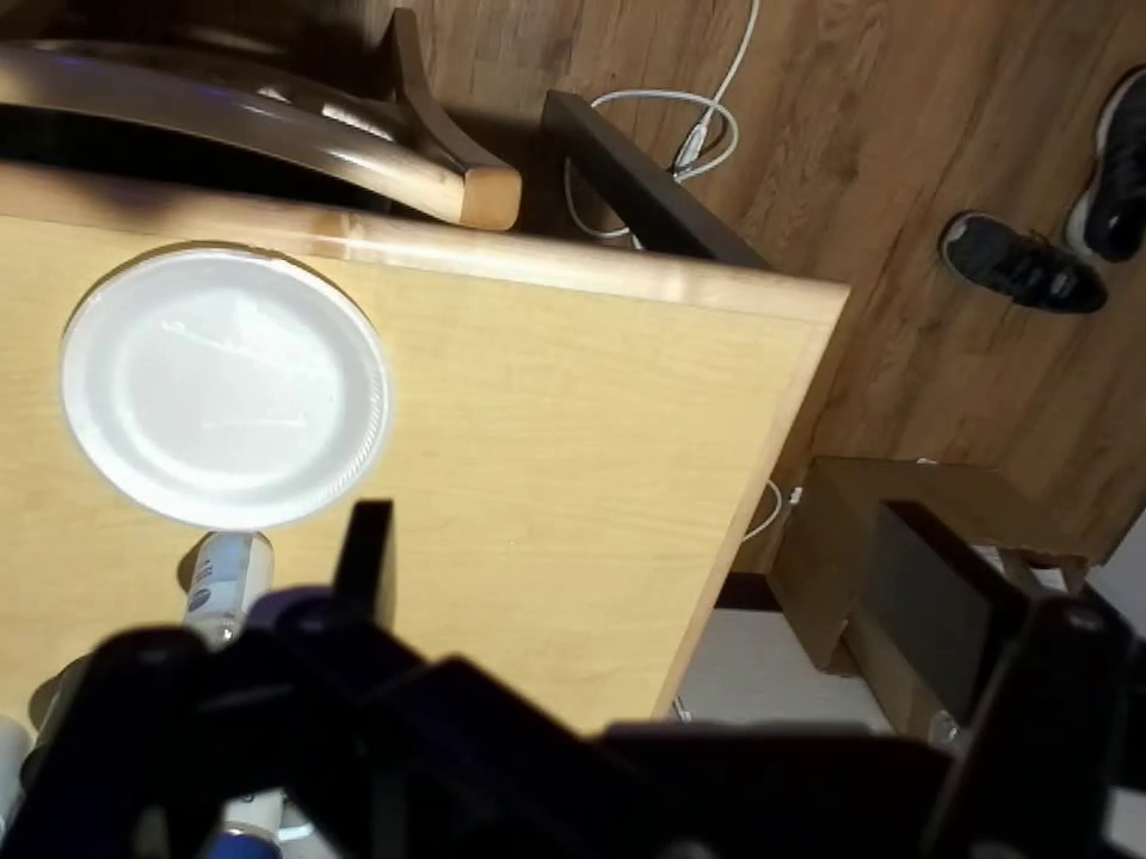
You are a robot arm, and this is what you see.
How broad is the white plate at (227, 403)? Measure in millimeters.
About 219 millimeters.
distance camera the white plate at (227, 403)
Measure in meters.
About 0.615 meters.
